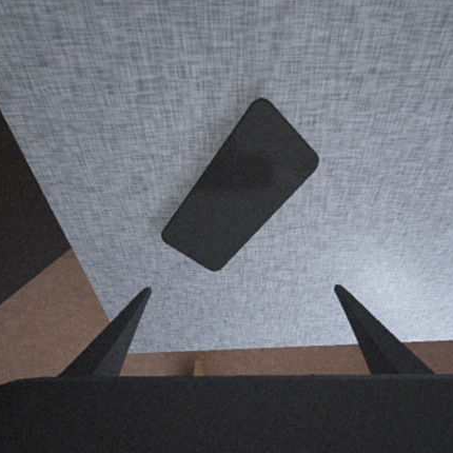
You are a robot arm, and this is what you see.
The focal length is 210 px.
What's the remaining forward stroke to the phone? Answer in a sentence.
Depth-wise, along the approach, the phone lies in front of the fingers by 11.5 centimetres.
What's the remaining forward stroke to point (x=188, y=174)? Answer in a sentence.
Depth-wise, along the approach, point (x=188, y=174) lies in front of the fingers by 12.2 centimetres.
What's the remaining forward stroke to point (x=247, y=196)? Answer in a sentence.
Depth-wise, along the approach, point (x=247, y=196) lies in front of the fingers by 11.5 centimetres.
Say whether the arm needs to shift left or right to align with point (x=188, y=174). Answer in a sentence.
Relative to the end effector, point (x=188, y=174) falls on the left.
How big is the sideways gap from the hand to point (x=247, y=196), and which way? Answer in a sentence.
For the fingers to line up with point (x=247, y=196), the hand should shift 0.6 centimetres to the right.
